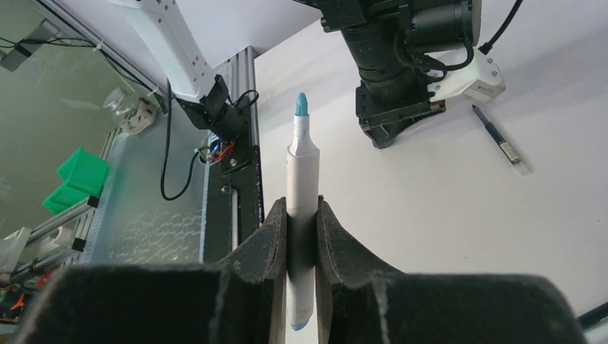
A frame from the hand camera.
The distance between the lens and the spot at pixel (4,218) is 1819 millimetres.
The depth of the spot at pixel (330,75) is 595 millimetres.
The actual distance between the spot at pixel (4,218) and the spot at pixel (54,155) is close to 465 millimetres.
